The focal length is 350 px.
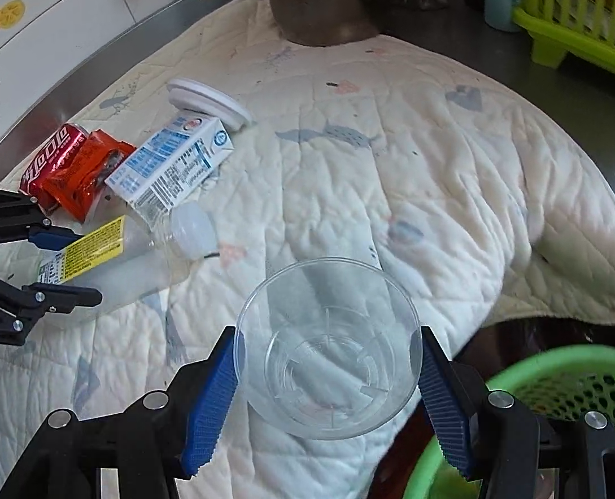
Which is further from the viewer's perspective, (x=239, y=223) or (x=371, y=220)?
(x=239, y=223)

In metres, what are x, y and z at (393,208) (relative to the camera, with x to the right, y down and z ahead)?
(0.059, -0.028, 0.232)

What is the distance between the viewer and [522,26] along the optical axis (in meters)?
0.276

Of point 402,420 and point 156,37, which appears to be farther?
point 156,37

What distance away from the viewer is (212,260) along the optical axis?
0.247 meters

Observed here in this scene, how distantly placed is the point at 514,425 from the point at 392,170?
0.704ft

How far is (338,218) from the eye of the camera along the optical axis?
23.8 cm

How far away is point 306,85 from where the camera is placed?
1.157ft

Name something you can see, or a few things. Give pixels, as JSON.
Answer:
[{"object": "clear plastic cup", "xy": [329, 348]}]

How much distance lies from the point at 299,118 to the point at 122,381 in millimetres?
275

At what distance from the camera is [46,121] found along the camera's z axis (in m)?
0.360

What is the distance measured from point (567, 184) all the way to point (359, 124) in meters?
0.183

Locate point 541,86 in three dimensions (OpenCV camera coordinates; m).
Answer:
(0.252, -0.178, 0.285)

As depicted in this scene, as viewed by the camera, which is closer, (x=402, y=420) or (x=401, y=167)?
(x=402, y=420)

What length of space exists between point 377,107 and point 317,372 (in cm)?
24.0

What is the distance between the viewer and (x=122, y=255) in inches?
8.35

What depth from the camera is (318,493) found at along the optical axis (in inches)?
6.03

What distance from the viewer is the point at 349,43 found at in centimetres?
39.4
